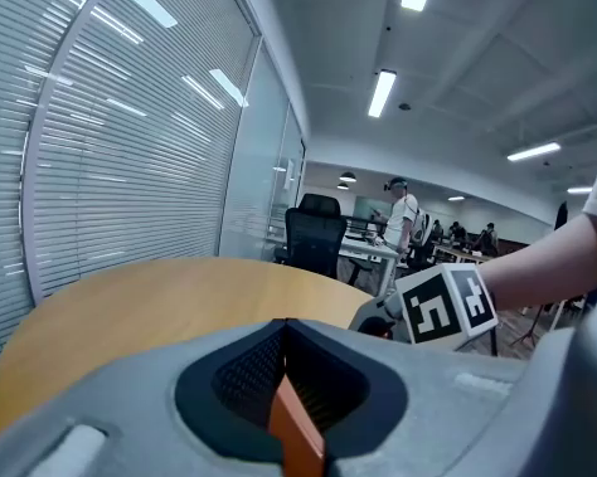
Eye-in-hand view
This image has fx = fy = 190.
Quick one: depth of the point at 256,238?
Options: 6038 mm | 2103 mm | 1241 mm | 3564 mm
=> 2103 mm
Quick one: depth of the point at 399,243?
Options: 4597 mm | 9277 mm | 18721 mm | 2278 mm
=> 2278 mm
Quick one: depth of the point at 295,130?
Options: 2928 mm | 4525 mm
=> 2928 mm
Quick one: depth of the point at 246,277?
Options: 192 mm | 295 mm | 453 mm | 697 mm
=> 697 mm
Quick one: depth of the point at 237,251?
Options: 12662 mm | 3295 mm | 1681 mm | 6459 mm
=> 1681 mm
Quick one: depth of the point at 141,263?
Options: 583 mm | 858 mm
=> 583 mm
